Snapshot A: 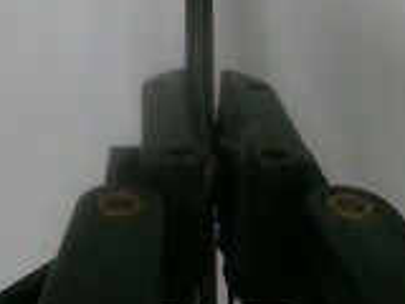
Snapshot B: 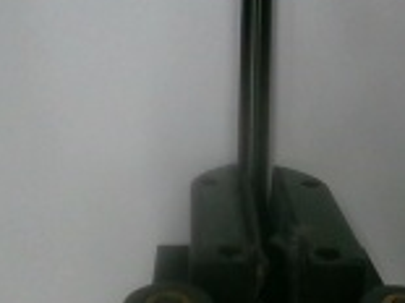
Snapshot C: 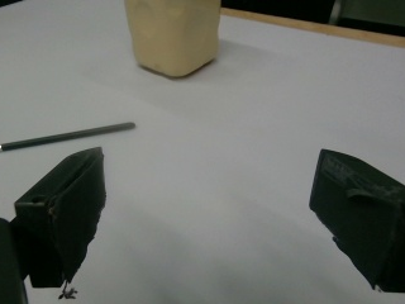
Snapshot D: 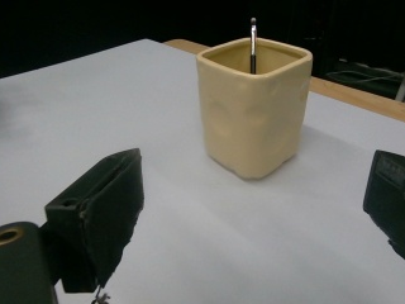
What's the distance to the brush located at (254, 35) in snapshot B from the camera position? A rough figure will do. Around 11 centimetres
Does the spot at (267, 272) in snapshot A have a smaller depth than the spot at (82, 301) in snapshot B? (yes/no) Yes
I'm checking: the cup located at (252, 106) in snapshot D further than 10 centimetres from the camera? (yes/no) Yes
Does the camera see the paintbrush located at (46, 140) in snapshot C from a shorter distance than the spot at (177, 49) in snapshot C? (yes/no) Yes
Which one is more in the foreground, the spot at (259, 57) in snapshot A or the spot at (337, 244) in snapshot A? The spot at (337, 244) in snapshot A
